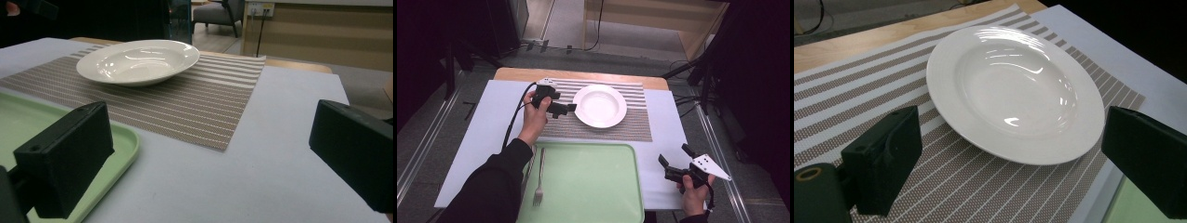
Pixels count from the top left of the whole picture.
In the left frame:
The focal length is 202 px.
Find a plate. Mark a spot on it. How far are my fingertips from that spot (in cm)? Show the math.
Where the fingertips would meet: pixel (212, 122), depth ~ 11.2 cm
Plate: pixel (139, 59), depth ~ 41.6 cm
Forward = object depth - fingertip depth = 41.6 - 11.2 = 30.4 cm
Right of the fingertips ~ -12.6 cm
Down from the fingertips ~ -11.3 cm
Straight-line distance = sqrt(forward**2 + right**2 + down**2) = sqrt(30.4**2 + (-12.6)**2 + (-11.3)**2) = 34.8 cm
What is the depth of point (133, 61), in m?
0.412
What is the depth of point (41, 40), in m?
0.610
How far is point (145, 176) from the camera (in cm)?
19.1
